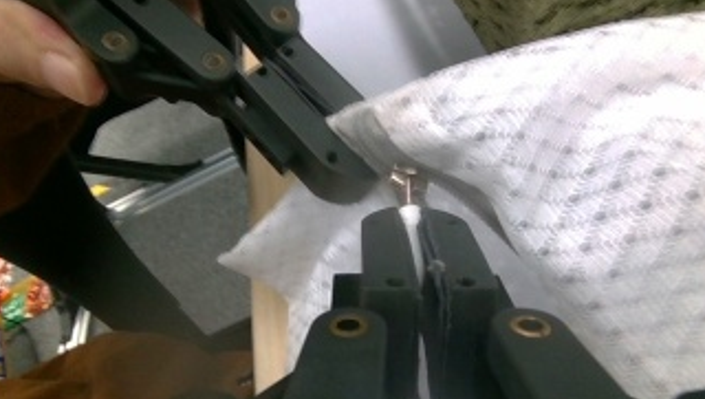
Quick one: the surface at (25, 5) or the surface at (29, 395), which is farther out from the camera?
The surface at (29, 395)
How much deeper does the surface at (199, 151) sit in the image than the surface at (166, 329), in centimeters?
About 105.0 cm
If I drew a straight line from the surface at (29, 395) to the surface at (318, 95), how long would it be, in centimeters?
About 33.0 cm
